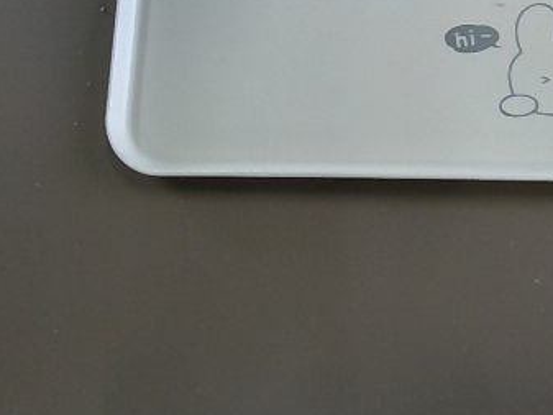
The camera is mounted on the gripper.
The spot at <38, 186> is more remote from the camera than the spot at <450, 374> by 6.7 cm.
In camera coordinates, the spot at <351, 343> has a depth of 39.5 cm.
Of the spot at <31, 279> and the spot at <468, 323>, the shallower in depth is the spot at <468, 323>.
